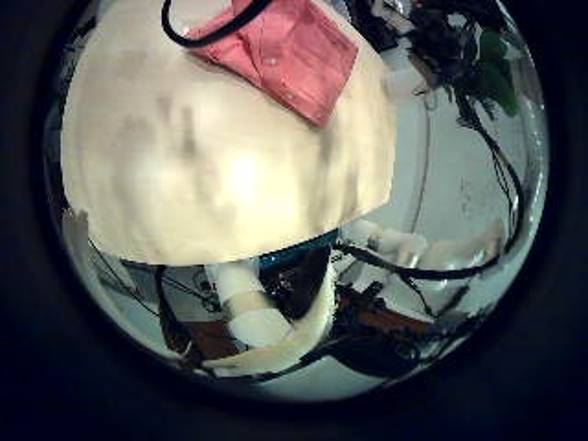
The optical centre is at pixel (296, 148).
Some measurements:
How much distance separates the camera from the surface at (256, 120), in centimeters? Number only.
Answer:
24.1
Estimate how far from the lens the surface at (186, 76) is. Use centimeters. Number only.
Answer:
16.5
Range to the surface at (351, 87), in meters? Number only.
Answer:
0.406
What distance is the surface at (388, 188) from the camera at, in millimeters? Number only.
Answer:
662
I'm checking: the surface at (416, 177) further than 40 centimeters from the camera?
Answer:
yes
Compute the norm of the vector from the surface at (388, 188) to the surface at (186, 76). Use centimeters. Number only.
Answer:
90.7
